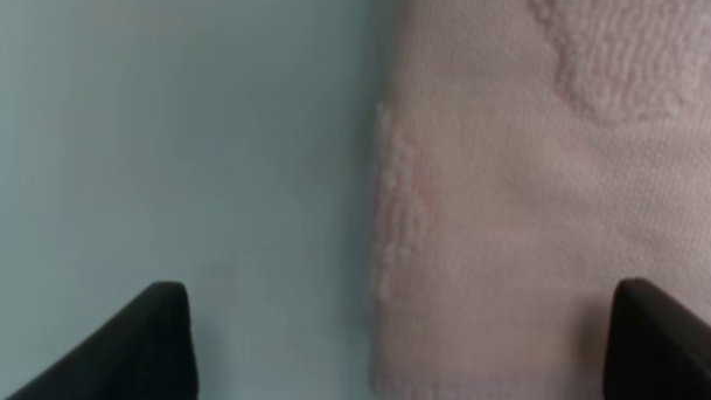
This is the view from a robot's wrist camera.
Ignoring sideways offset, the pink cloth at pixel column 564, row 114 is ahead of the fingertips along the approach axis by 0.5 cm.
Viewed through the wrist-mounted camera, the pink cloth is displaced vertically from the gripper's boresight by 3.3 cm up.
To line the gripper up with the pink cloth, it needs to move 2.6 cm right.
